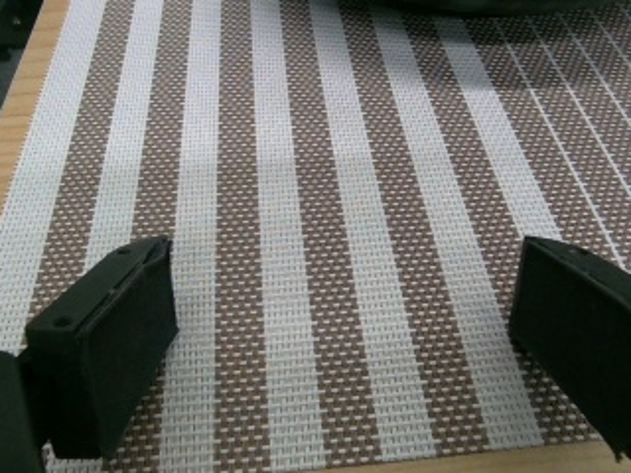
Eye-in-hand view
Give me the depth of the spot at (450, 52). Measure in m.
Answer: 0.151 metres
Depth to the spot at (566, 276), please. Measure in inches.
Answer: 2.9 inches
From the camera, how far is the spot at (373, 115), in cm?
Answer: 13.5 centimetres
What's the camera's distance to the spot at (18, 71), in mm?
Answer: 144 millimetres
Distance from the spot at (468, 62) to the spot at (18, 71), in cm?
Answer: 15.5 centimetres
